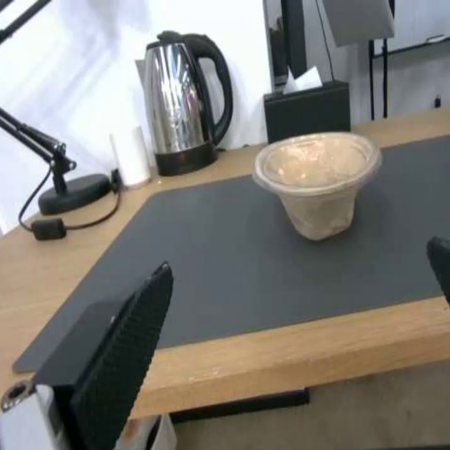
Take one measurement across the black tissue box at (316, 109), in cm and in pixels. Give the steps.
Real span ≈ 19.7 cm
Edges: (265, 117), (349, 105)
Apparent span = √((349 - 265)² + (117 - 105)²) = 85 px
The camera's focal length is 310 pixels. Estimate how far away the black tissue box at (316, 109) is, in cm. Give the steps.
Depth = focal length × real span / apparent span = 310 × 19.7 / 85 = 71.8 cm
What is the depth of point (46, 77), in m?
0.792
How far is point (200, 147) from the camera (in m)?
0.730
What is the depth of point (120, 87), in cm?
80.6
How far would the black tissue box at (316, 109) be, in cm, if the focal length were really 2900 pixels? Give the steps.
Depth = focal length × real span / apparent span = 2900 × 19.7 / 85 = 672.1 cm
